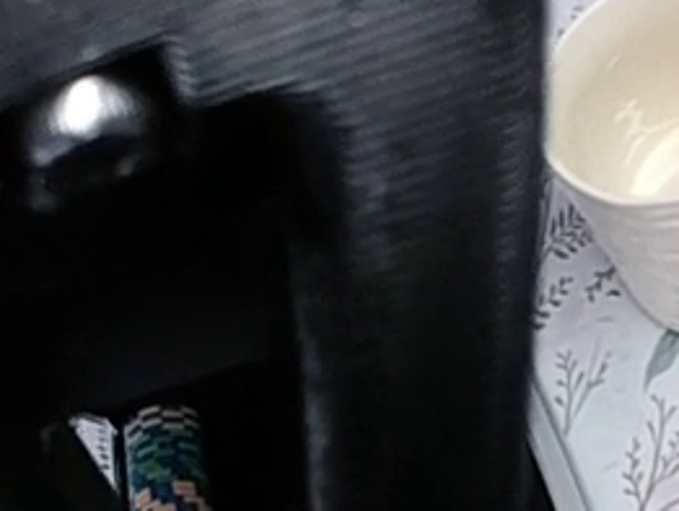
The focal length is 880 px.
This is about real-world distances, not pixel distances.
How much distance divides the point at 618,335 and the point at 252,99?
0.970 feet

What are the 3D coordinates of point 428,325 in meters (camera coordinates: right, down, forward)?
(0.004, 0.003, 0.039)

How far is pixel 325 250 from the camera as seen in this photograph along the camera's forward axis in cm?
3.9

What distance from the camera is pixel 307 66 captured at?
0.037 meters

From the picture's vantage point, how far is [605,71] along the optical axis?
28.1cm

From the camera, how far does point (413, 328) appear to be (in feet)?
0.128

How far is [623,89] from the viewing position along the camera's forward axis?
11.26 inches

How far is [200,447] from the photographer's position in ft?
1.282

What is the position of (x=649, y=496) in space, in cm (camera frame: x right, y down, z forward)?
(10.4, 7.8, 27.4)

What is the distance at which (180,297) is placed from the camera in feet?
0.258

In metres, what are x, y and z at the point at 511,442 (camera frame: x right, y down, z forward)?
(0.008, 0.009, 0.040)

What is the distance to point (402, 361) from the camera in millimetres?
39

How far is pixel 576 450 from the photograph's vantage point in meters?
0.300
